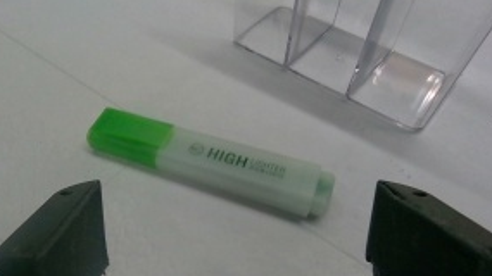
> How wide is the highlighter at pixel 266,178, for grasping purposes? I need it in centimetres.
Roughly 2.4 cm.
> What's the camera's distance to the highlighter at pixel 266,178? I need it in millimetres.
The depth is 168 mm.
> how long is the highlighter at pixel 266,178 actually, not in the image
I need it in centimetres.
About 11.9 cm, I think.
